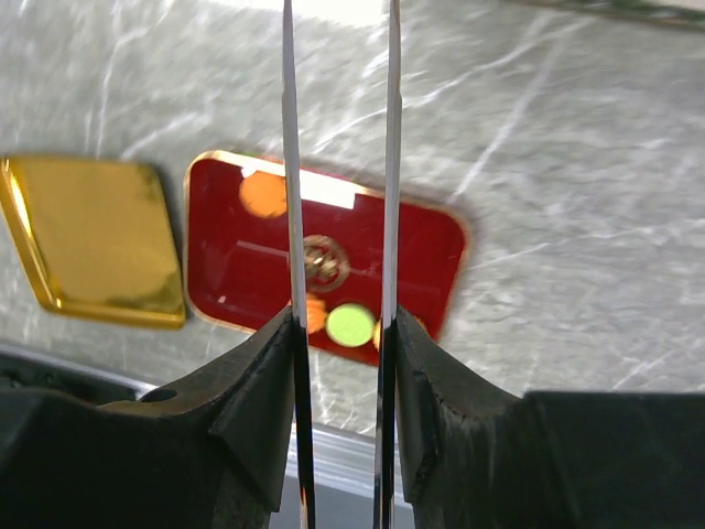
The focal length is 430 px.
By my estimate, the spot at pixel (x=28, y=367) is 52.4 centimeters from the camera.
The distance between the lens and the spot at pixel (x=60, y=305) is 47.2 centimeters.
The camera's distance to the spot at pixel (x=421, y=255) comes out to 36.7 centimeters.
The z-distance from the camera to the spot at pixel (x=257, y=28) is 31.5 centimeters.
